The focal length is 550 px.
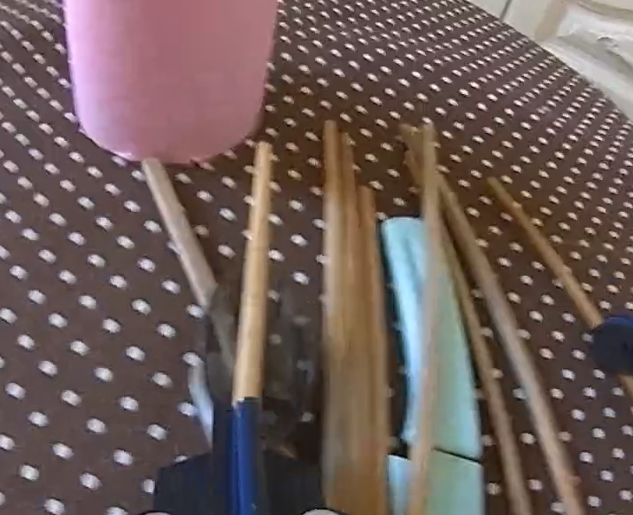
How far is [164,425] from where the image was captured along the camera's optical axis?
5.61 inches

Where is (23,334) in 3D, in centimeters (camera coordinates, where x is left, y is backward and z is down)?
(8.8, -14.7, 2.3)

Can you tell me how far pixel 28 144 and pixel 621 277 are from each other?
268mm

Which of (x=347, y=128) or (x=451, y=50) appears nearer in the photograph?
(x=347, y=128)

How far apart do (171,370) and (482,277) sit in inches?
4.72

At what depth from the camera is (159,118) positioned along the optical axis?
0.608 ft

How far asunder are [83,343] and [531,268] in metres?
0.174

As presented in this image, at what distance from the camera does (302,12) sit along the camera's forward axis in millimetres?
299

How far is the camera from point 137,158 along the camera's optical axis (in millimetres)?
198

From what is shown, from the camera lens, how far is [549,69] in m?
0.339

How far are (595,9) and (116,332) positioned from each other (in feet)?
2.389

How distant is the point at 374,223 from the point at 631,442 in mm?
134

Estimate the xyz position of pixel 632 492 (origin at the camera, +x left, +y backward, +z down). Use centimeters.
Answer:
(-12.2, -16.4, 8.3)

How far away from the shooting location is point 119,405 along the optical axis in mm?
143

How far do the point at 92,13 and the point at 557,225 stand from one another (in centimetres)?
21.2

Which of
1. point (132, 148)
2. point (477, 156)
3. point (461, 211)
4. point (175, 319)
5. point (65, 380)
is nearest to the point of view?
point (65, 380)

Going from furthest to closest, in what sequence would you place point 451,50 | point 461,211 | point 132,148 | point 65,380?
1. point 451,50
2. point 461,211
3. point 132,148
4. point 65,380

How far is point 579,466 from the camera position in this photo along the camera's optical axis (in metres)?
0.166

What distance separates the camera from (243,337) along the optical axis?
0.132 metres

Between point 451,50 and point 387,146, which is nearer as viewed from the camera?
point 387,146

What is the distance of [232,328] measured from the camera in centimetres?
14.5

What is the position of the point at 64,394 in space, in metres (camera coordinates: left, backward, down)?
(0.071, -0.140, 0.039)

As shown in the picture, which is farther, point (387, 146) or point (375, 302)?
point (387, 146)
